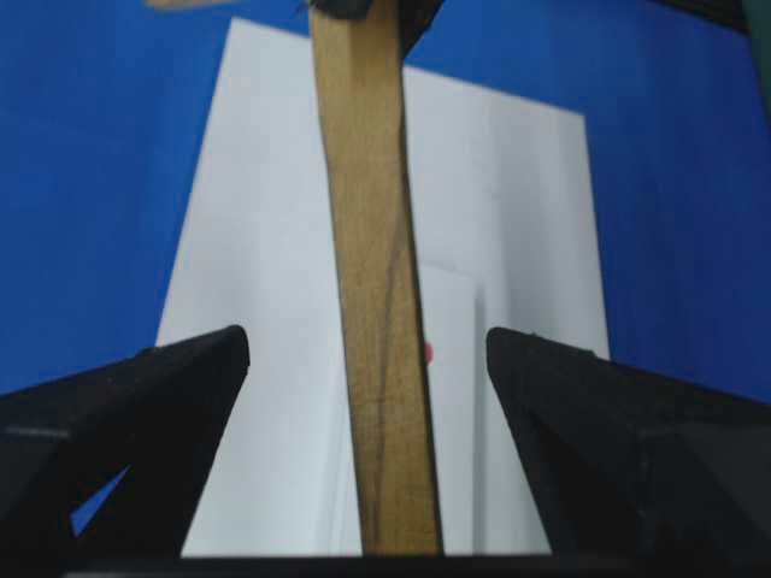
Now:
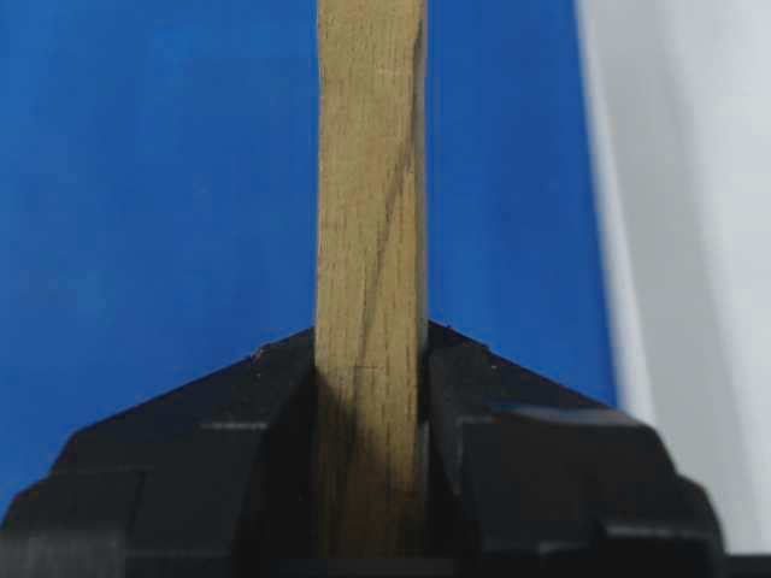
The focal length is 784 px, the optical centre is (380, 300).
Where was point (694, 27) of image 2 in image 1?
[269, 302]
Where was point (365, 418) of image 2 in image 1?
moved
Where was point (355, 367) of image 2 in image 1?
moved
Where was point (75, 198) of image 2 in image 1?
out of view
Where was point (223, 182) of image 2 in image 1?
out of view
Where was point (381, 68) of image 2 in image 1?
moved
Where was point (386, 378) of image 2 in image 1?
moved
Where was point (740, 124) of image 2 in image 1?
[277, 394]
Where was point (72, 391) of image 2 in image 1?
out of view
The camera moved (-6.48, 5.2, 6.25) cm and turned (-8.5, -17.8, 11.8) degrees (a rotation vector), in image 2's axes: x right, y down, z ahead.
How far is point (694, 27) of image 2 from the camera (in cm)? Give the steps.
In image 1: (269, 302)
Lens distortion: small
With the camera's turn undone = (269, 302) rotated by (8.5, 17.8, -11.8) degrees = (504, 182)
Disparity in x = 504 - 694 = -190 px
Pixels from centre = 504 - 380 = 124 px
Depth = (focal length * move right - pixels from centre * move ahead) / disparity = (784 * (-6.48) - 124 * 6.25) / (-190) = (-5080.32 - 775) / (-190) = -5855.32 / (-190) = 30.8 cm
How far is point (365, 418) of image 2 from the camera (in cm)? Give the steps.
In image 1: it moved, so can't triangulate
Depth ≈ 11.3 cm
